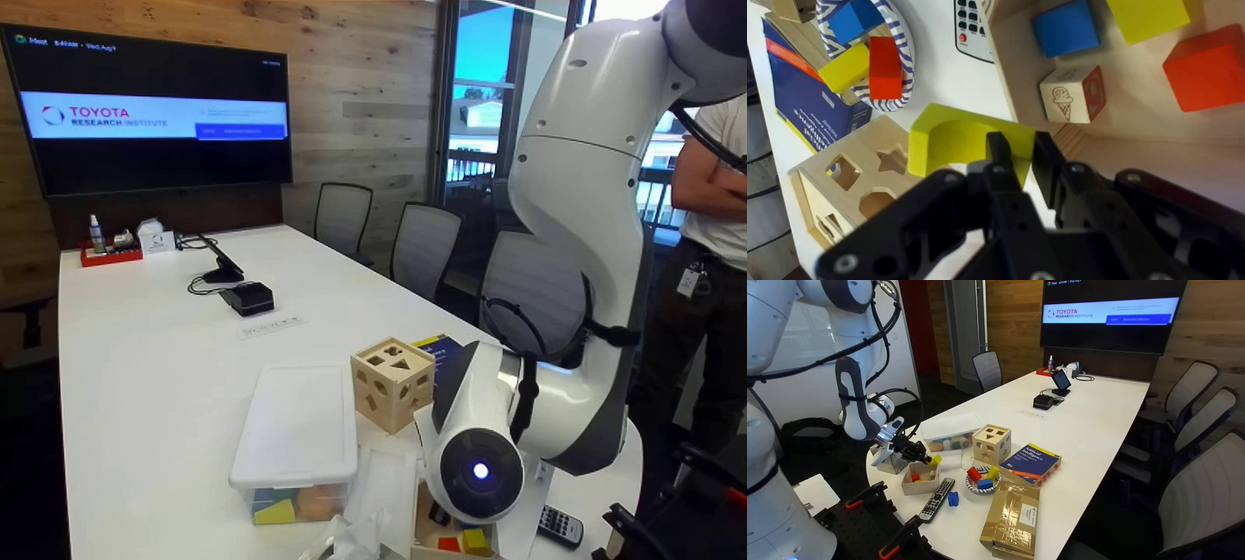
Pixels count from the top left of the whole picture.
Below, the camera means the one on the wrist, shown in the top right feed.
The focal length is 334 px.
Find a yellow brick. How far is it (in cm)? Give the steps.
Pixel: (844, 68)
Endpoints: (839, 55), (857, 82)
Span in the image = √((857 − 839)² + (82 − 55)²) = 32 px
Physical span ≈ 3.6 cm
Depth = focal length × physical span / span in the image = 334 × 3.6 / 32 = 37.6 cm
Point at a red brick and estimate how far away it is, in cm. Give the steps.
Pixel: (886, 68)
Endpoints: (885, 37), (885, 100)
Span in the image = 100 − 37 = 63 px
Physical span ≈ 6.5 cm
Depth = focal length × physical span / span in the image = 334 × 6.5 / 63 = 34.5 cm
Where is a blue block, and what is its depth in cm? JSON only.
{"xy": [1066, 27], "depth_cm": 21.1}
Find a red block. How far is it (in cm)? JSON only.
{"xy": [1207, 68], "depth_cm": 16.7}
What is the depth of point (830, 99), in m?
0.462
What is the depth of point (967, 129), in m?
0.178
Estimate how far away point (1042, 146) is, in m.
0.154
